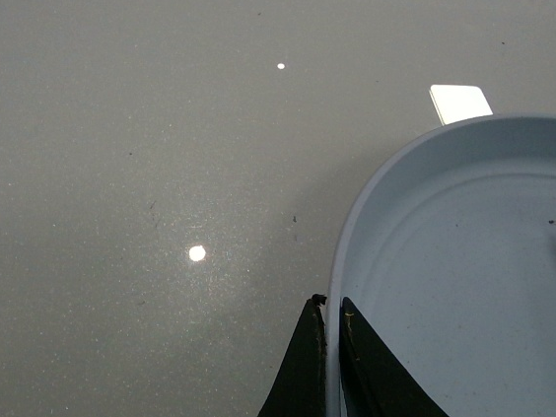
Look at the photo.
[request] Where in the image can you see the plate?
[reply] (x=440, y=270)
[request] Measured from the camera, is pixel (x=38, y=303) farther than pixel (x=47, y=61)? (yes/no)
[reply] no
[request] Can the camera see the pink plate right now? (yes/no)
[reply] no
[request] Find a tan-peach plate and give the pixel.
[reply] no tan-peach plate in this image
